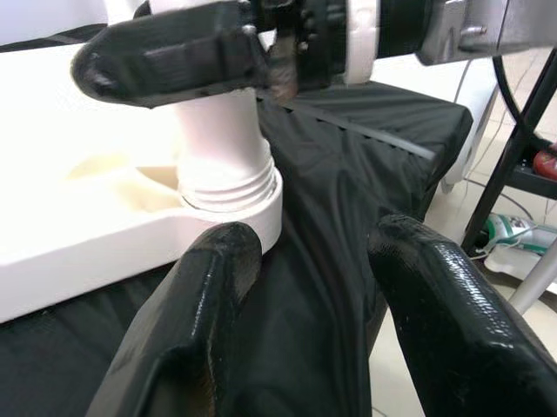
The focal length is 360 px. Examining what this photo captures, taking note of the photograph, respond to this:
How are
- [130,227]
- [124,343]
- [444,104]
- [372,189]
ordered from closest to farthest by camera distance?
[124,343] < [130,227] < [372,189] < [444,104]

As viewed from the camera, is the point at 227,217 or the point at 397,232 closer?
the point at 397,232

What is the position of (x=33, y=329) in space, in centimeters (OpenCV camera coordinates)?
(-10.8, 5.4, 15.1)

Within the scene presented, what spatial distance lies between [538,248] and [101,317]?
1022 millimetres

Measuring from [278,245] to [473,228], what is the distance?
864 mm

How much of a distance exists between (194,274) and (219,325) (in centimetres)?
1.1

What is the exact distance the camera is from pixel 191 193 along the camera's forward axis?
16.6 cm

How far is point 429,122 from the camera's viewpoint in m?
0.30

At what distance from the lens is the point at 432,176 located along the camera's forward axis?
24.8cm

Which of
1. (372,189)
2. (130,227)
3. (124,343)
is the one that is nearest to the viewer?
(124,343)

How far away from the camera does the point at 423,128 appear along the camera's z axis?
0.960 ft

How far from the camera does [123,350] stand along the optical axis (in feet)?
0.20

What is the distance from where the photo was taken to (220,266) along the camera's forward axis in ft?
0.23

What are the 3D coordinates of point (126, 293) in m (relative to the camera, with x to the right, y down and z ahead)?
(-0.072, 0.041, 0.163)

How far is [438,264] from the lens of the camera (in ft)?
0.23

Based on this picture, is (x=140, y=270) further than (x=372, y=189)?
No

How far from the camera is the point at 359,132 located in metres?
0.30

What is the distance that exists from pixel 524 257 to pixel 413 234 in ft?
3.21

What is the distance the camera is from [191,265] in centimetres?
7.0

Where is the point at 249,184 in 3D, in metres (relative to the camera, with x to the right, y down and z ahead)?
(-0.015, -0.009, 0.163)

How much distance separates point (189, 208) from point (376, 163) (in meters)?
0.15

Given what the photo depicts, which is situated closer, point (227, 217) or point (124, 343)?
point (124, 343)
